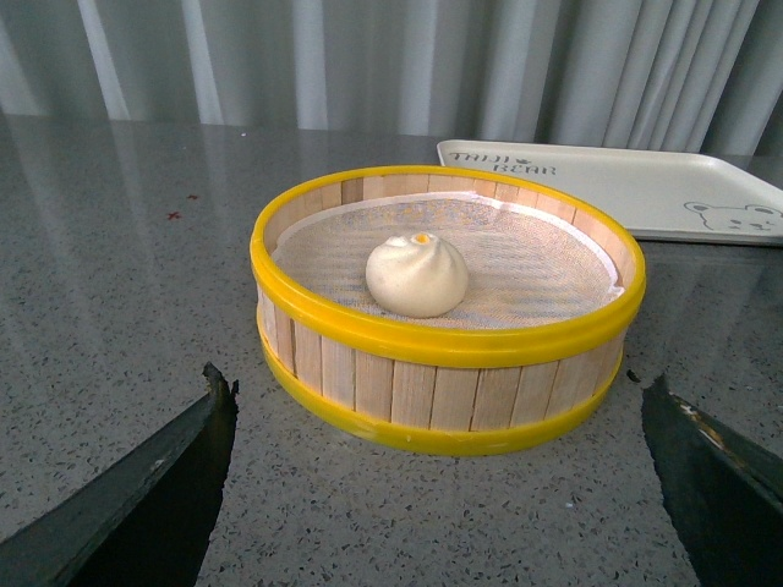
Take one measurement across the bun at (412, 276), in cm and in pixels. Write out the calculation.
Real size ~ 5.7 cm
Opposite edges: (366, 282), (467, 270)
Apparent size = sqrt((467 - 366)**2 + (282 - 270)**2) = 102 px
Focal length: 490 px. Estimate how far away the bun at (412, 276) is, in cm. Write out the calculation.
Distance from the camera = focal length * real size / apparent size = 490 * 5.7 / 102 = 27.4 cm
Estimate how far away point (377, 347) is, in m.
0.196
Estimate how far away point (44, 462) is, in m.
0.208
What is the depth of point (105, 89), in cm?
67.2
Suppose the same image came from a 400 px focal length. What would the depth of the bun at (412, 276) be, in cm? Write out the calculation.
Distance from the camera = focal length * real size / apparent size = 400 * 5.7 / 102 = 22.4 cm
